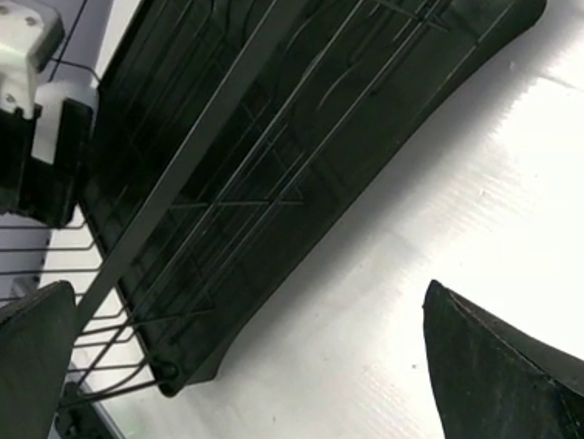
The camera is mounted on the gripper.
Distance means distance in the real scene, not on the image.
Question: Any idea how far pixel (x=473, y=357) is from pixel (x=393, y=401)?
Answer: 0.319 m.

Question: Find the distance between pixel (x=78, y=172) and the camera.
Answer: 0.444 m.

Question: What is the Euclidean distance between pixel (x=53, y=33) and pixel (x=78, y=172)?
Answer: 0.103 m.

Question: Pixel (x=53, y=33) — depth?
Answer: 0.388 m.

Question: Estimate the camera's range to pixel (x=421, y=186).
Answer: 0.404 m.

Question: How far apart are pixel (x=382, y=277) and pixel (x=496, y=359) in real space, point to point?
Answer: 0.323 m.

